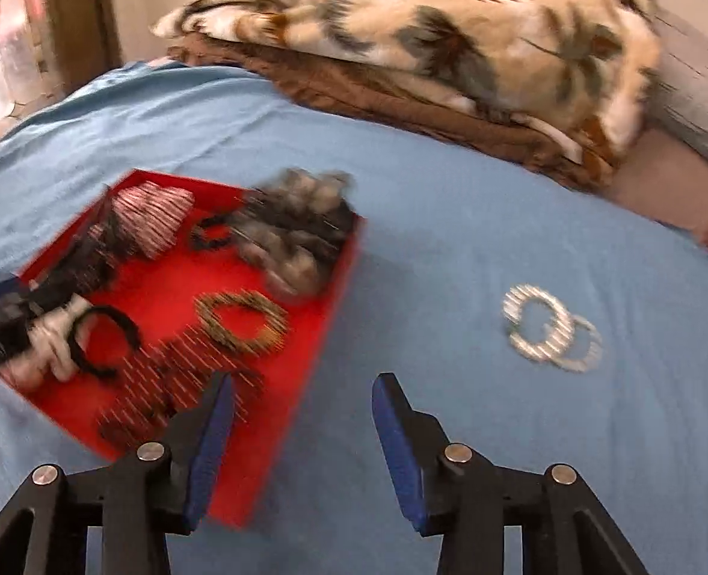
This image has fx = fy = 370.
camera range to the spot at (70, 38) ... 66.9 centimetres
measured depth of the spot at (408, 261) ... 31.8 centimetres
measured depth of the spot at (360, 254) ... 31.6 centimetres
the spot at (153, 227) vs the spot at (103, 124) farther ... The spot at (103, 124)
